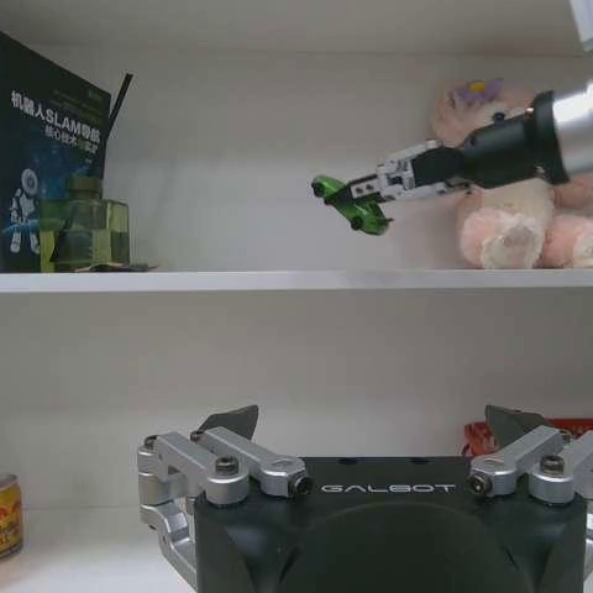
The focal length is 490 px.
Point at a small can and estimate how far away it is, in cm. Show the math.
Location: (1, 494)
Endpoints: (1, 474), (2, 557)
Size in the image = √((2 - 1)² + (557 - 474)²) = 83 px
Physical size ≈ 9.6 cm
Distance from the camera = focal length × physical size / size in the image = 490 × 9.6 / 83 = 56.7 cm
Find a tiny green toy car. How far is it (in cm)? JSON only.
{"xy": [363, 213], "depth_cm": 43.7}
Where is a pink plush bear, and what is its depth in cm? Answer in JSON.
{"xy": [512, 227], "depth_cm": 51.3}
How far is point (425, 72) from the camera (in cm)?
71.3
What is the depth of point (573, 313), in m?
0.753
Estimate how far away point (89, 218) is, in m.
0.571
